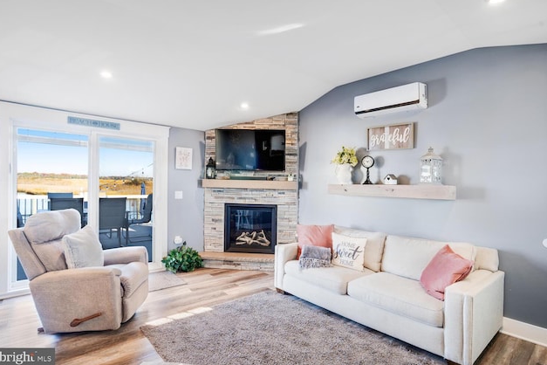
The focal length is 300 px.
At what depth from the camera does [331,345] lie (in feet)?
8.07

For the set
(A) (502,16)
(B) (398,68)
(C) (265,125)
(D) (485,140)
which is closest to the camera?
(A) (502,16)

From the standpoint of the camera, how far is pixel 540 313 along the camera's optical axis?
2.52m

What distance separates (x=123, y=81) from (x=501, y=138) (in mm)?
3740

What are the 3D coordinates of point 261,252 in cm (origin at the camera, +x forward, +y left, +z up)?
(476, 20, -113)

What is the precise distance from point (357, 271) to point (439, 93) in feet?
6.76

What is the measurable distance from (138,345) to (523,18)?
3.91m

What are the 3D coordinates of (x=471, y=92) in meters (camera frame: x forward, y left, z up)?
(2.90, -1.94, 0.89)

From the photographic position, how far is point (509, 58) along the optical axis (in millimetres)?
2687

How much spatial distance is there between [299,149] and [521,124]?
8.88ft

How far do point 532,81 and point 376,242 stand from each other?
203 cm

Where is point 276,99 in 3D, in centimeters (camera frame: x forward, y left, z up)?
(404, -5, 113)

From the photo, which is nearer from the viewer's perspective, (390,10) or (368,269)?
(390,10)

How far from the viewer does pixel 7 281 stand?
3360 millimetres

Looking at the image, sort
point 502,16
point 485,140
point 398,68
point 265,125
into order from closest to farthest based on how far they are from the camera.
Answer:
point 502,16 → point 485,140 → point 398,68 → point 265,125

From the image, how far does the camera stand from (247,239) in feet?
16.0

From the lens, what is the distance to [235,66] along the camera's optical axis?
3056 mm

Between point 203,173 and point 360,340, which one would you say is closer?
point 360,340

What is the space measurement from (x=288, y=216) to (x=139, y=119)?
261cm

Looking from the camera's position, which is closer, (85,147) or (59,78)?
(59,78)

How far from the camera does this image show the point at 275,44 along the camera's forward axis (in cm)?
267

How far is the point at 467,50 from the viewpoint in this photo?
289 centimetres

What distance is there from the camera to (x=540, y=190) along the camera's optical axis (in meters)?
2.52
